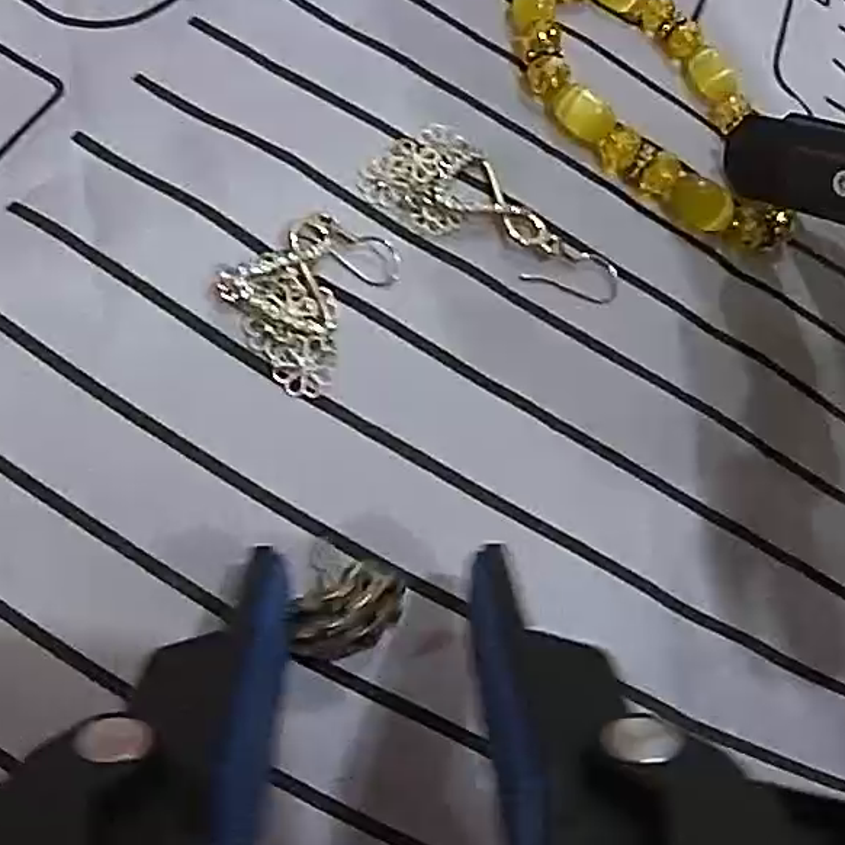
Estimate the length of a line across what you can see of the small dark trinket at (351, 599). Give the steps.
True size ≈ 1.6 cm
Edges: (333, 660), (364, 560)
Size in the image = √((364 − 333)² + (660 − 560)²) = 105 px
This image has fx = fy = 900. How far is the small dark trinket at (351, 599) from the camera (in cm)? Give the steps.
Distance = focal length × true size / size in the image = 900 × 1.6 / 105 = 13.7 cm
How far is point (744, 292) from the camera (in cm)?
17.7
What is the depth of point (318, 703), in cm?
12.3
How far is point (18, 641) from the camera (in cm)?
11.6
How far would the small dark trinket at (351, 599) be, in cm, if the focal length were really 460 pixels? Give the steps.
Distance = focal length × true size / size in the image = 460 × 1.6 / 105 = 7.0 cm
